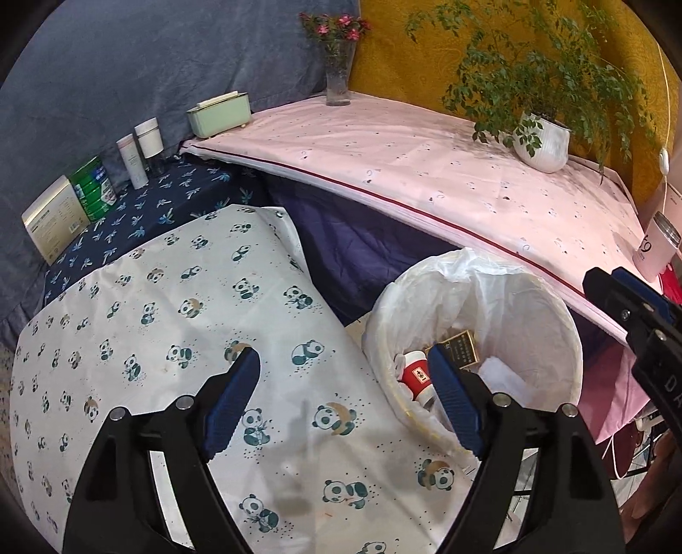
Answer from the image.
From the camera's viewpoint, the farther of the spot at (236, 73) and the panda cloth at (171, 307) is the spot at (236, 73).
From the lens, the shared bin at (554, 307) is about 24.6 cm away.
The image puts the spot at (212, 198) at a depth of 59.3 cm.
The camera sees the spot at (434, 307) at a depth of 35.2 cm.
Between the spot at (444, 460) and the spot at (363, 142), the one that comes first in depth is the spot at (444, 460).
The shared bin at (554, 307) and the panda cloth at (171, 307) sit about 48.8 cm from each other.
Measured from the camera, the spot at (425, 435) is 17.5 cm away.
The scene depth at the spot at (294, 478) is 16.2 cm.
